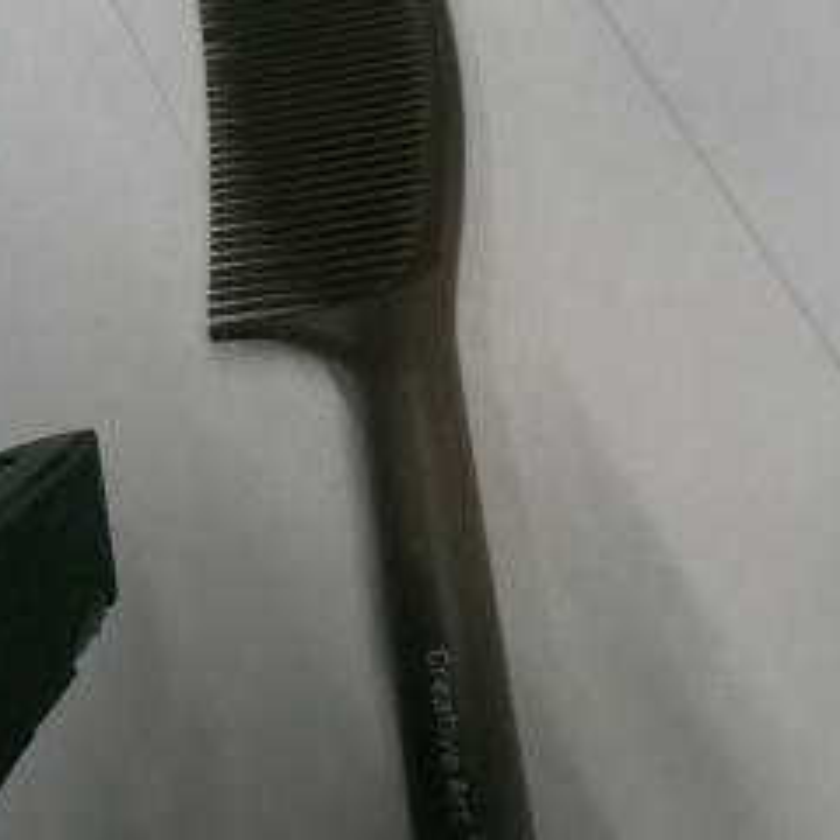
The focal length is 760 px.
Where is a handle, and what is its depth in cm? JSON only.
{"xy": [460, 740], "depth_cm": 11.7}
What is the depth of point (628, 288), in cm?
14.9
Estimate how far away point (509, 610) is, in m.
0.137
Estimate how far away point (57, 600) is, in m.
0.079
